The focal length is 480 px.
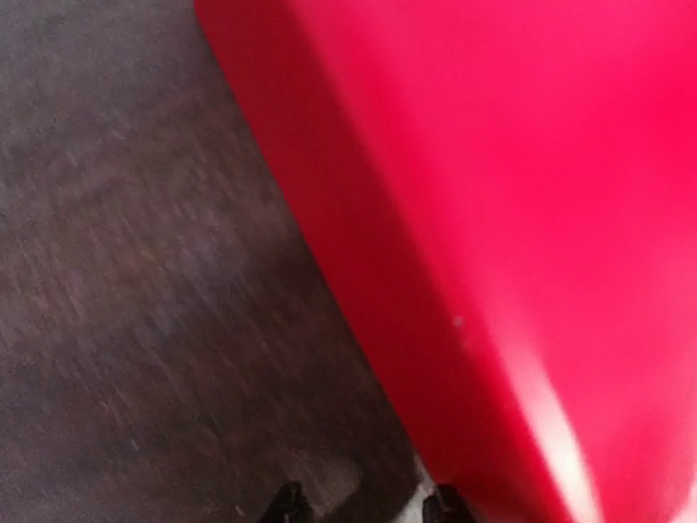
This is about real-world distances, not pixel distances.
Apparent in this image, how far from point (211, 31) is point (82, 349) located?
73mm

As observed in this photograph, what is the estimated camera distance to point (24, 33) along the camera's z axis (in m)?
0.091

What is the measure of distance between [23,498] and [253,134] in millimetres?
100

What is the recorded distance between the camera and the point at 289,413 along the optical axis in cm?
9.8

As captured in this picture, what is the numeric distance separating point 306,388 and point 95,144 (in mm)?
71

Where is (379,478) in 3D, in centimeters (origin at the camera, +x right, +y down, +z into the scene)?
(0.7, 4.9, 10.0)

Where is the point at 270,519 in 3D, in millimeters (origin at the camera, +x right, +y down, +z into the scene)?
(-14, 46, 77)

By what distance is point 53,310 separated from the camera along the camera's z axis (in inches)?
3.52

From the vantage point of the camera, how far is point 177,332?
0.311ft

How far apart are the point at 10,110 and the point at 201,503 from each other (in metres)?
0.101

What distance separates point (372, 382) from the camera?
0.102m

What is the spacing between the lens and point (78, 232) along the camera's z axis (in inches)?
3.62

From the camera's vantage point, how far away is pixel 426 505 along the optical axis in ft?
0.311

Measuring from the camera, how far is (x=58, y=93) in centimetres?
9.3

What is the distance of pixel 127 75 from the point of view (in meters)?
0.096

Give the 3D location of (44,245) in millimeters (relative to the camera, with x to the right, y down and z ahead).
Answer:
(-67, -3, 90)

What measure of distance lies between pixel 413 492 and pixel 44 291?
95 mm

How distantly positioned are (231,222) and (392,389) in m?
0.048
